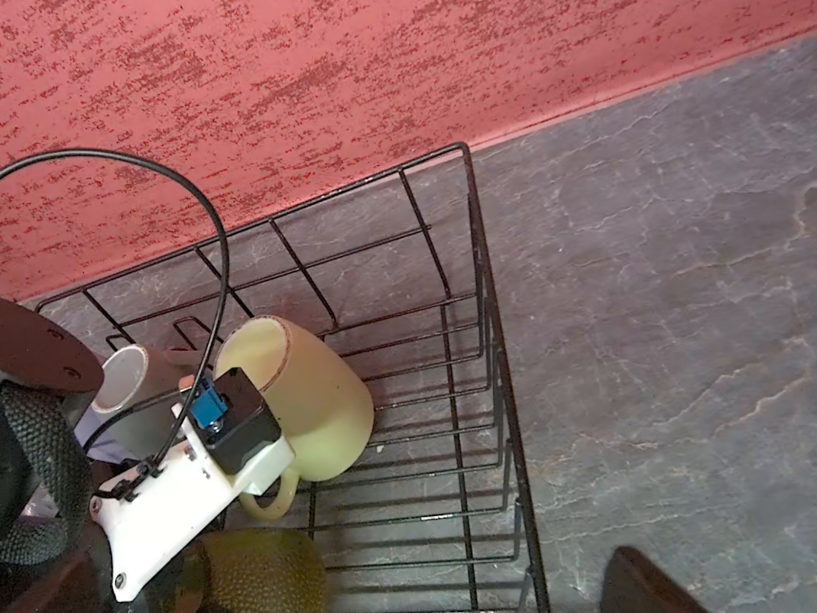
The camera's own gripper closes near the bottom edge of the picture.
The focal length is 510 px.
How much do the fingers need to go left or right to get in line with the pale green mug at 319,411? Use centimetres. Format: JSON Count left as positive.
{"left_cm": 1.8}

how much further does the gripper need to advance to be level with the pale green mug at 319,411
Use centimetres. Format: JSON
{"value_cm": 19.9}

